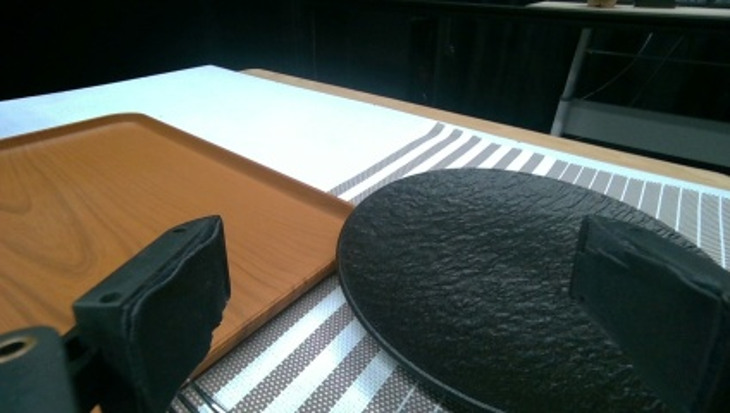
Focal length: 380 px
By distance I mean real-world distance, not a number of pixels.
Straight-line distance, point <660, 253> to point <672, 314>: 11 millimetres.
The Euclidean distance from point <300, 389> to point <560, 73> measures 1708 millimetres.
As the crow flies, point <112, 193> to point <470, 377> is 303 millimetres.
